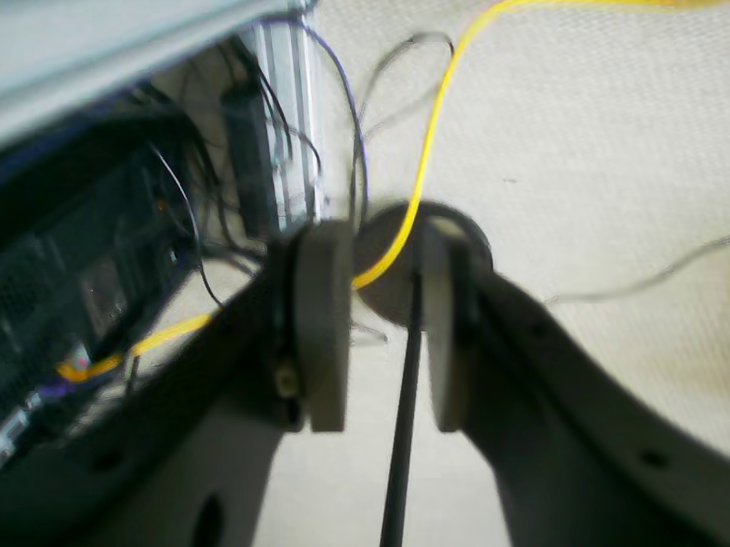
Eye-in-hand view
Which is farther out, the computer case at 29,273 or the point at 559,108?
The point at 559,108
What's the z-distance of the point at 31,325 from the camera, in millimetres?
About 461 mm
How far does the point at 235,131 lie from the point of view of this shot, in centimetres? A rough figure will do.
About 61 cm
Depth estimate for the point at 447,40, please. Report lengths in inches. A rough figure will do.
About 21 in
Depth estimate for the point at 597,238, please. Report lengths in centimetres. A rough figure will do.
About 65 cm
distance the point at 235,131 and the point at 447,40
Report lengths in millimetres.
About 269 mm
